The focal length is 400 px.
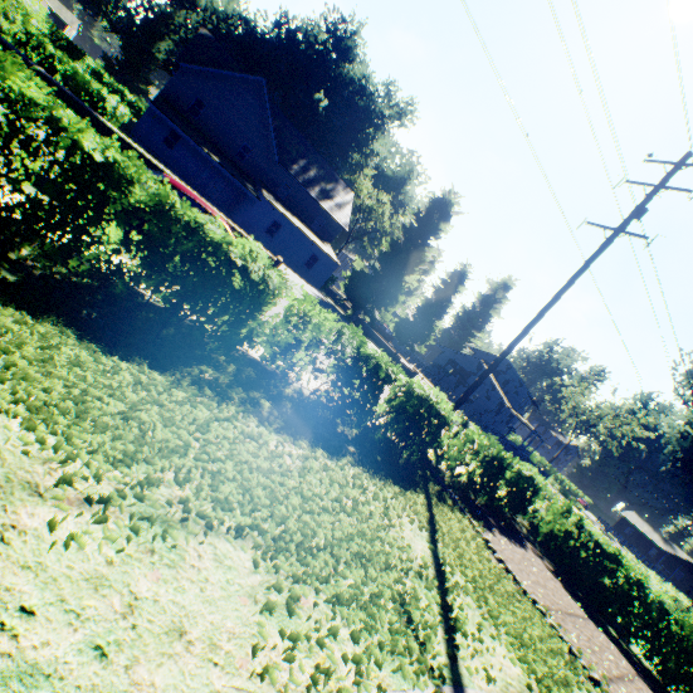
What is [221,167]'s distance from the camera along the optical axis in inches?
1325

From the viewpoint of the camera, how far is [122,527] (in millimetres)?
3027

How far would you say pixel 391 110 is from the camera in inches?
2059

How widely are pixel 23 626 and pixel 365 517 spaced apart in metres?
4.33

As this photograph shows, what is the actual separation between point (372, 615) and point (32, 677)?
3.04 meters

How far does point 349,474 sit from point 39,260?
5.37 m

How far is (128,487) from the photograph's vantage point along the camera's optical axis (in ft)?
11.2

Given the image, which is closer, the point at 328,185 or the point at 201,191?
the point at 201,191

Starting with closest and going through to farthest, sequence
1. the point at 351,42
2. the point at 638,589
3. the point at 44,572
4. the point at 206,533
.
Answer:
the point at 44,572 < the point at 206,533 < the point at 638,589 < the point at 351,42

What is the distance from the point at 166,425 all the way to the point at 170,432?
0.08 m

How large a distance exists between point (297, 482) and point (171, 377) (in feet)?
6.95

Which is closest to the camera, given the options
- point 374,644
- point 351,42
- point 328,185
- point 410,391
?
point 374,644

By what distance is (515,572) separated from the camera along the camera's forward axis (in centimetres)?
922

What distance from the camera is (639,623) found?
35.6 feet

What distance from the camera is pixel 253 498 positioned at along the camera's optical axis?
441 centimetres

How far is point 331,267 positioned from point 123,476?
129 ft

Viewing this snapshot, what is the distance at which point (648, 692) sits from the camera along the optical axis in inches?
353

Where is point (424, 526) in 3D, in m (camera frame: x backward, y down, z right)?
(-7.38, 3.32, 1.46)

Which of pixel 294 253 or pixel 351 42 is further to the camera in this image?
pixel 351 42

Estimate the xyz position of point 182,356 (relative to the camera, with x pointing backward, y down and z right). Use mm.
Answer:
(-6023, 145, -2381)

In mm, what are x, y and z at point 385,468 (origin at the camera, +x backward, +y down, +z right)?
(-8529, 2590, 849)

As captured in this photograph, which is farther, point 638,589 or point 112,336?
point 638,589

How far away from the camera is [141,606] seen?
8.78 ft
